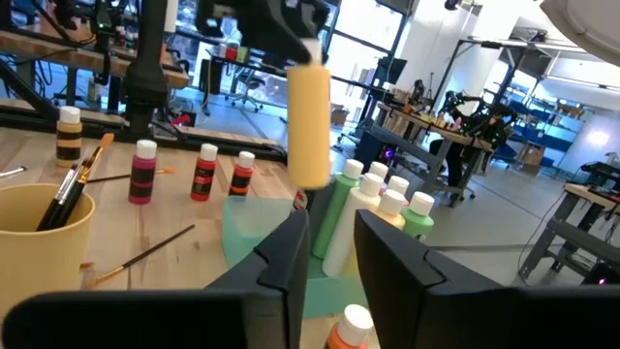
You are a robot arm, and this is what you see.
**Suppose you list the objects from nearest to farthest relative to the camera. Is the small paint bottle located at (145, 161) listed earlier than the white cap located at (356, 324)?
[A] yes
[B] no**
B

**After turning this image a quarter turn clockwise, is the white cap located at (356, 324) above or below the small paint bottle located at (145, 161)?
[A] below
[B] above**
A

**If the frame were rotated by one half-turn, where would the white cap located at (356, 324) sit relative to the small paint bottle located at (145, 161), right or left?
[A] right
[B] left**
B

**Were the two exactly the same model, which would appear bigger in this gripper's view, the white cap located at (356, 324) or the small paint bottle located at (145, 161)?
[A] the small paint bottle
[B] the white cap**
B

